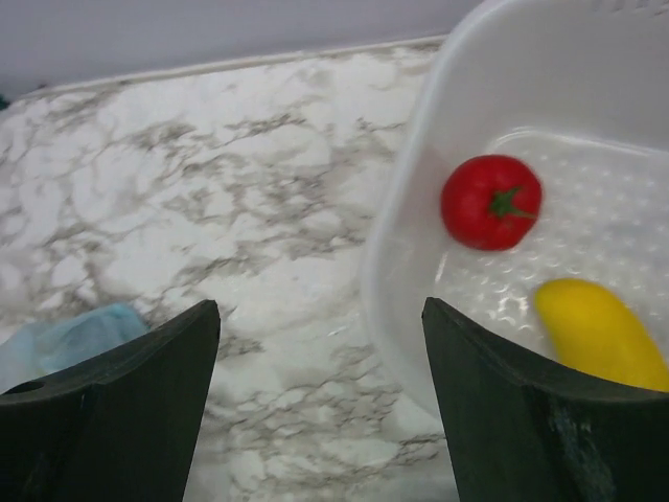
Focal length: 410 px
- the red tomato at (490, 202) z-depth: 0.330 metres
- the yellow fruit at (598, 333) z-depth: 0.301 metres
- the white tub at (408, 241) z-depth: 0.301 metres
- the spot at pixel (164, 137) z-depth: 0.507 metres
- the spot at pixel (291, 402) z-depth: 0.414 metres
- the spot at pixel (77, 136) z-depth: 0.550 metres
